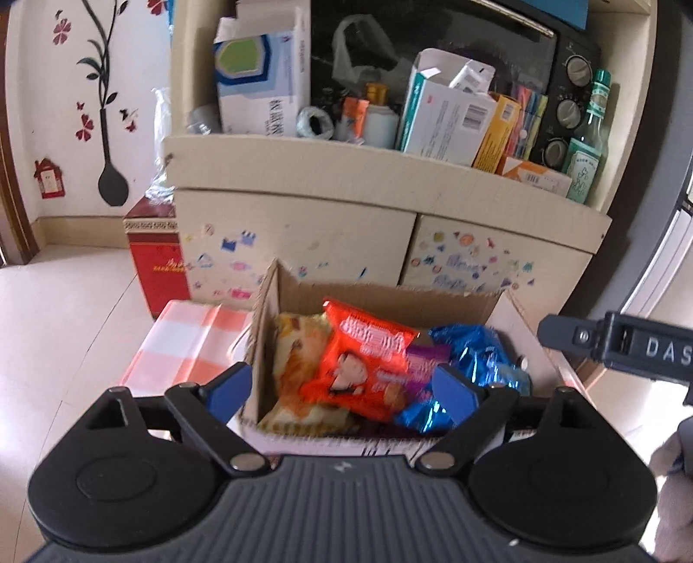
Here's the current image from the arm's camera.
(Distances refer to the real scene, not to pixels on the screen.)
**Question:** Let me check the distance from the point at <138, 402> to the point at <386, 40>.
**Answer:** 39.3 centimeters

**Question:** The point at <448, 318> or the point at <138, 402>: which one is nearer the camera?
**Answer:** The point at <138, 402>

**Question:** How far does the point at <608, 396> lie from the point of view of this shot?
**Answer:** 38.5 centimeters

